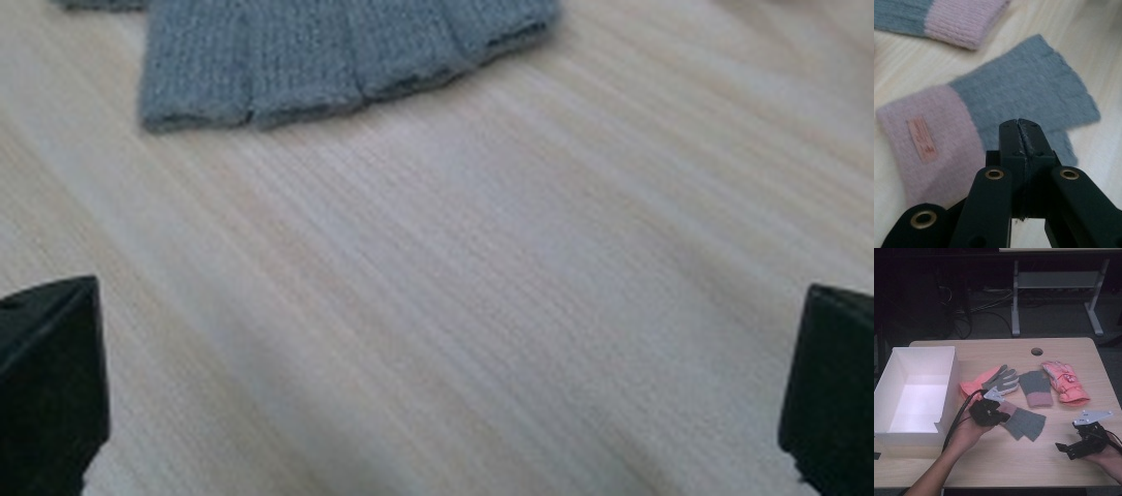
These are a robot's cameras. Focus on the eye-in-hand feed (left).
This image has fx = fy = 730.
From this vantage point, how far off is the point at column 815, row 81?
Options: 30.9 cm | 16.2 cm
16.2 cm
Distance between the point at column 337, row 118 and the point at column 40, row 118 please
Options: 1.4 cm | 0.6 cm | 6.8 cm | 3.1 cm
6.8 cm
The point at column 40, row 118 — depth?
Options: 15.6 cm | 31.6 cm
15.6 cm
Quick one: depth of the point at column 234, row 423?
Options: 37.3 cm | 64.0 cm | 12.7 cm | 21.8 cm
12.7 cm
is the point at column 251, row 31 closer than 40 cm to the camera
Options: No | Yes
Yes
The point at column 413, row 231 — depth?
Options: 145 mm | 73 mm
145 mm
